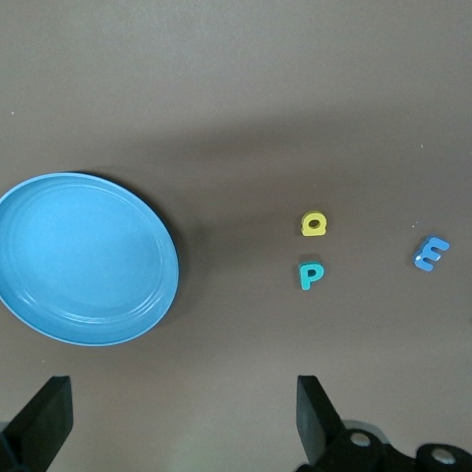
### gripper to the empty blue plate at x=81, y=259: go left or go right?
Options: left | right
left

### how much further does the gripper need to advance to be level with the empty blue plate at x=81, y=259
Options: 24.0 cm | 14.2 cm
24.0 cm

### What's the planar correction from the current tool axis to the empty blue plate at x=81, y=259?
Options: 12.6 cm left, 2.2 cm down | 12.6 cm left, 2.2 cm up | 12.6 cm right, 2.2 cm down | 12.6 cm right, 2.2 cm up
12.6 cm left, 2.2 cm up

